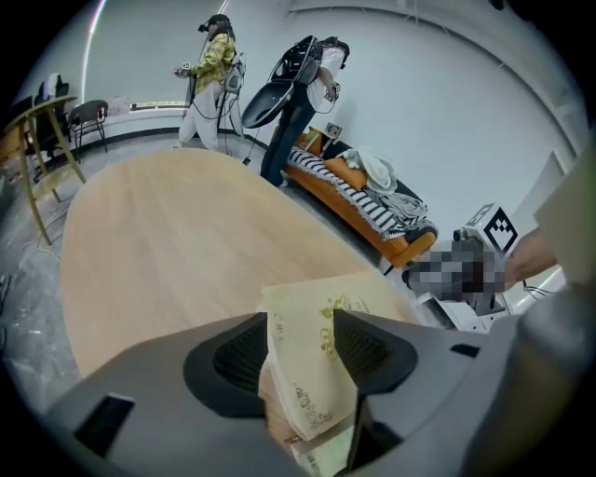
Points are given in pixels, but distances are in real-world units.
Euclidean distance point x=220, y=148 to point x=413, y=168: 2284 millimeters
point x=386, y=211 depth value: 1028 millimeters
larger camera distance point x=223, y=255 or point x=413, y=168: Point x=413, y=168
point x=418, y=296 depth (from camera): 1116 millimeters
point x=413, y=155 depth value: 1030 millimeters
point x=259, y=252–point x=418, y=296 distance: 1660 millimeters
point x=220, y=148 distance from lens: 1516 millimeters
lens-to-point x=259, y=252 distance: 231 millimeters
